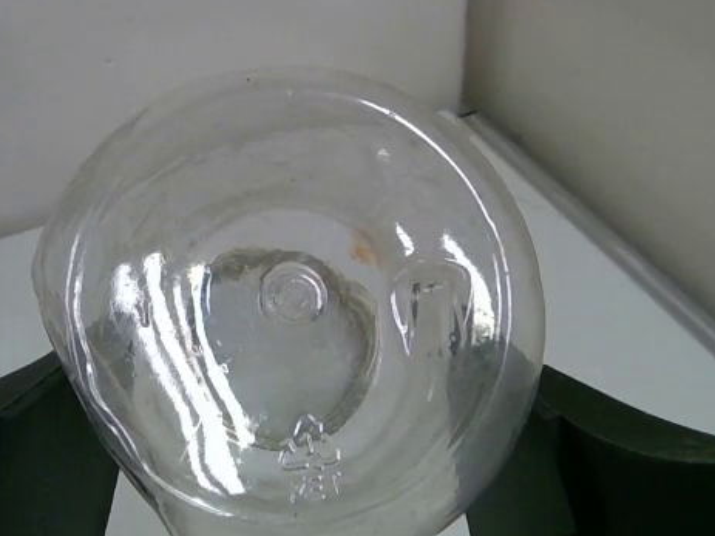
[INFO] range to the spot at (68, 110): 26 in
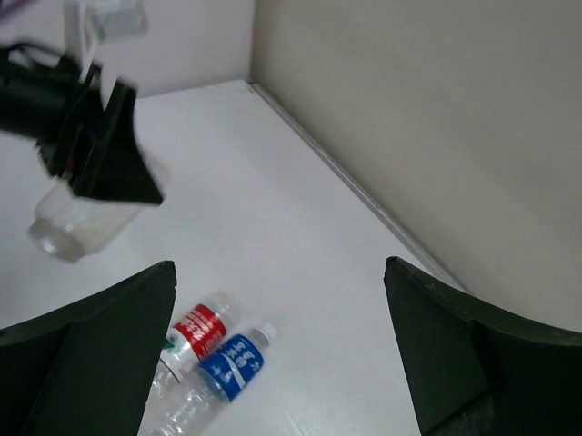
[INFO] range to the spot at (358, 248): 28 in
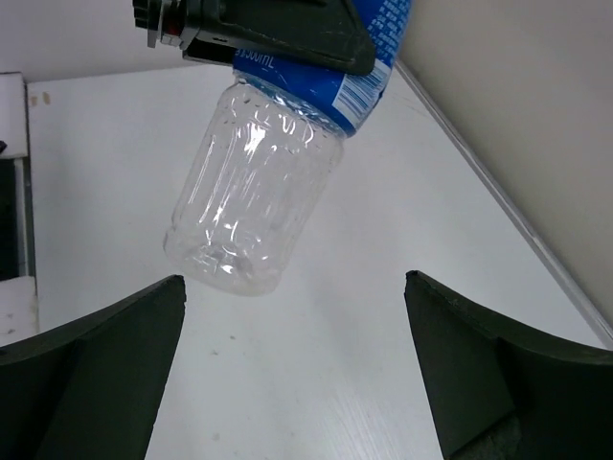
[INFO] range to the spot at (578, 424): 2 in
